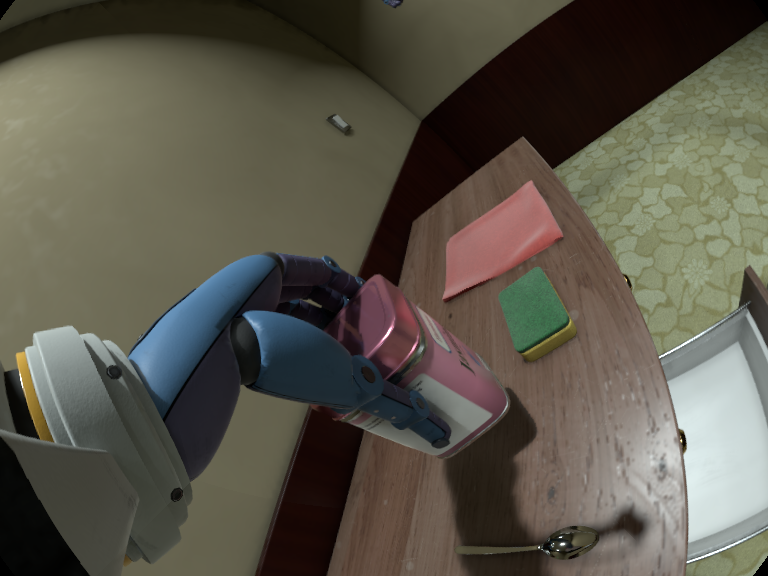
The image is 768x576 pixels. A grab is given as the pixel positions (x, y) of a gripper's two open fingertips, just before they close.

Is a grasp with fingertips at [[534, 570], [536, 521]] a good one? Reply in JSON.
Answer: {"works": true}

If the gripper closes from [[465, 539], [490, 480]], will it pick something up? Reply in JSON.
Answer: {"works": false, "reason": "misses"}

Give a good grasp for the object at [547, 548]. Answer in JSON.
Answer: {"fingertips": [[530, 532], [532, 561]]}

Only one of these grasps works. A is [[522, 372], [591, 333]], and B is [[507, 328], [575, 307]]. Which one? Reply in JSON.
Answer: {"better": "B", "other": "slips"}

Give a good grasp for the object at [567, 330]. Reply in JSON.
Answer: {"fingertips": [[508, 335], [569, 295]]}

